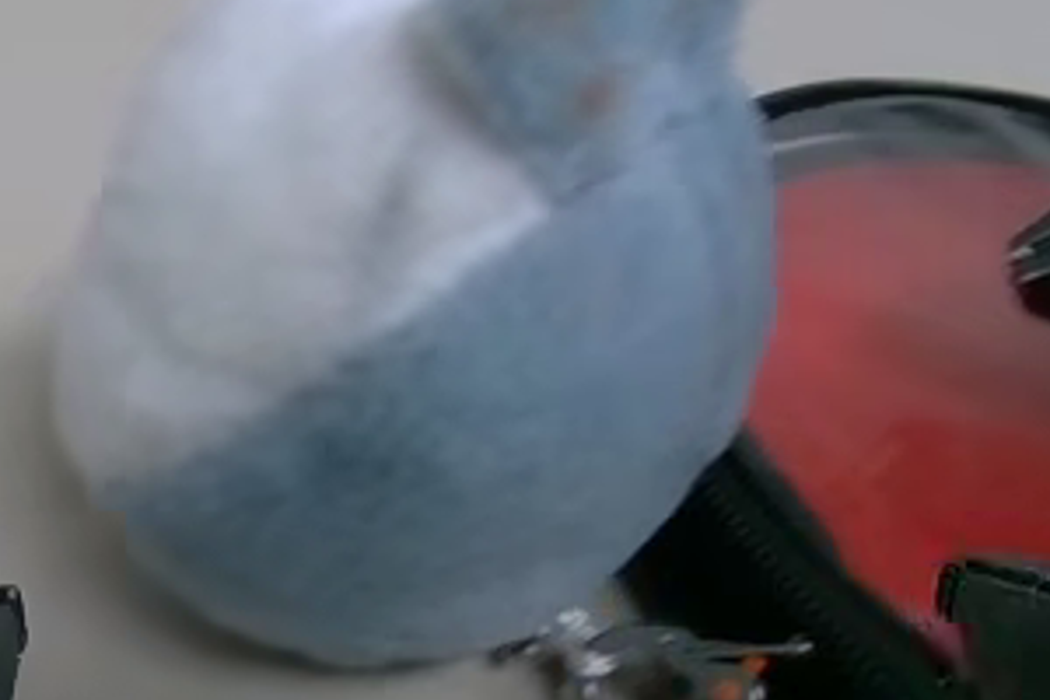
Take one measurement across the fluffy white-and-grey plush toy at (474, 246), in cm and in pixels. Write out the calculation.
True span ~ 6.8 cm
Edges: (80, 251), (770, 244)
Apparent span = sqrt((770 - 80)**2 + (251 - 244)**2) = 690 px
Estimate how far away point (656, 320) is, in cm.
12.6
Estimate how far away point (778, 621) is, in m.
0.153
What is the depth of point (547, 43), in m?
0.112
